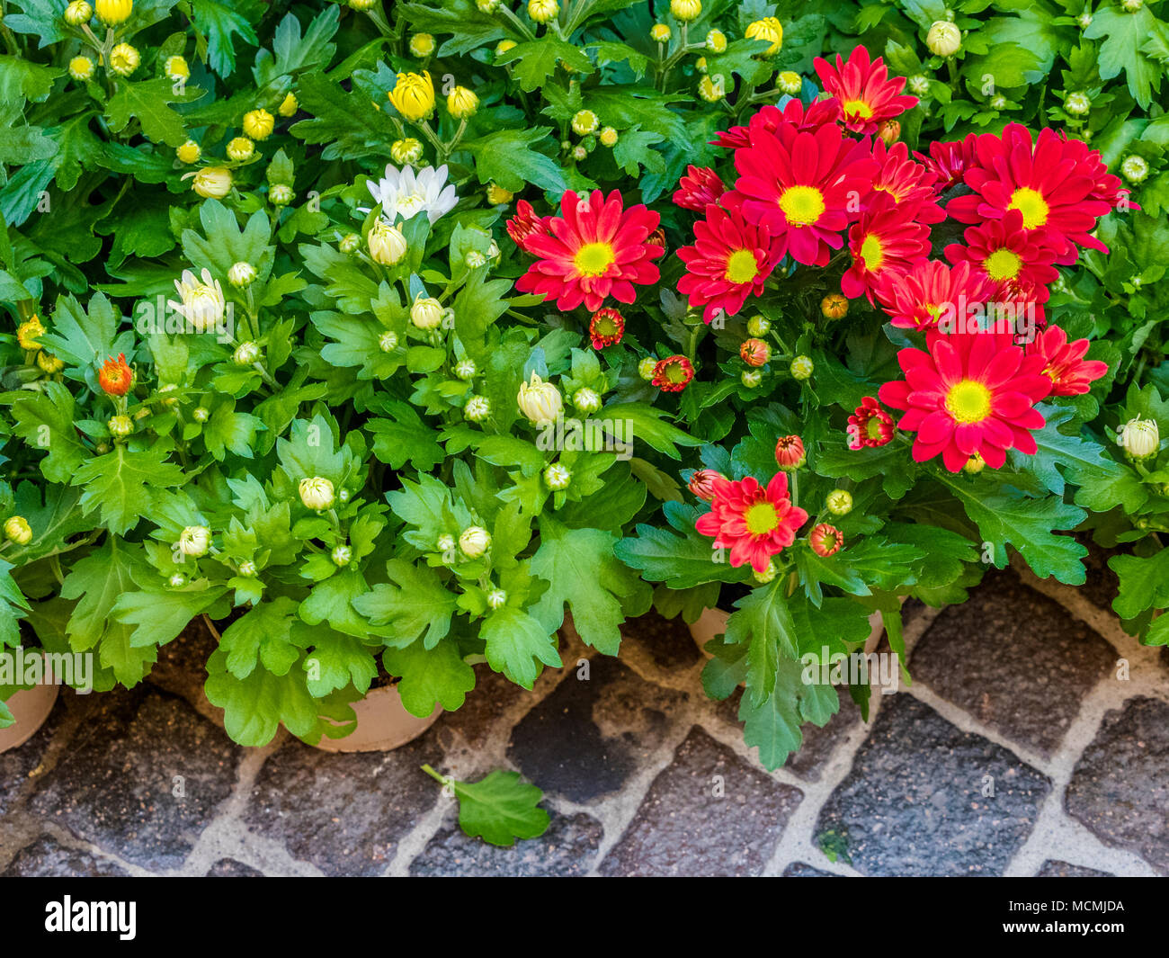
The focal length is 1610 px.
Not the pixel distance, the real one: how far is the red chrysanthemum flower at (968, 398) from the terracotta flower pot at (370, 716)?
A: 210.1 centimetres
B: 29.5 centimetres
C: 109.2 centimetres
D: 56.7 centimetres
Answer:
B
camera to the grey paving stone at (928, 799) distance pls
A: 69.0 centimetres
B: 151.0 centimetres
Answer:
A
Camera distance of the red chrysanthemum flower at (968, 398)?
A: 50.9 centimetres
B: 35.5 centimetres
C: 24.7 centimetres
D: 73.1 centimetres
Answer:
A
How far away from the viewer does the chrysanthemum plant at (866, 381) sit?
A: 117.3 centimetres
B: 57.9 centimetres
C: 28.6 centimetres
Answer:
B
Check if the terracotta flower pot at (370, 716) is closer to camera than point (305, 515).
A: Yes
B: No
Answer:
B
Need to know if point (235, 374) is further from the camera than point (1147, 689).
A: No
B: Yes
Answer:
A
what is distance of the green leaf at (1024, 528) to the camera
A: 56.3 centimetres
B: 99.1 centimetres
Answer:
A
